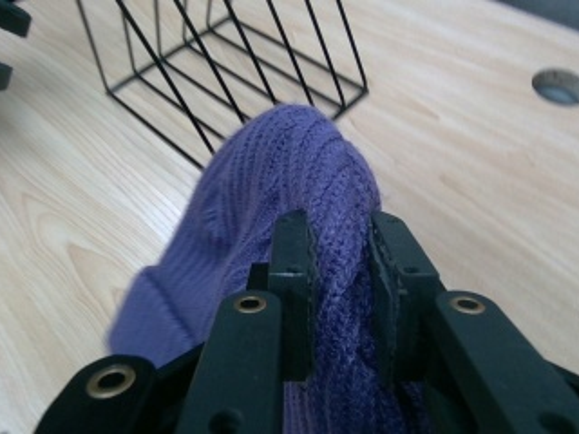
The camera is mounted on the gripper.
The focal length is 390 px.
Input: Depth ordering question: point [491, 42] in front of point [100, 308] relative to the camera?
(1) Yes
(2) No
Output: 2
Input: Depth ordering question: point [111, 80] in front of point [2, 344] relative to the camera?
(1) No
(2) Yes
Output: 1
Input: Depth ordering question: point [514, 219] in front of point [417, 273] relative to the camera?
(1) No
(2) Yes
Output: 1
Input: What's the as-the-crow-flies distance from point [491, 42] to point [64, 40]?
(1) 1.350 m
(2) 0.449 m
(3) 0.259 m
(4) 0.779 m
Output: 2
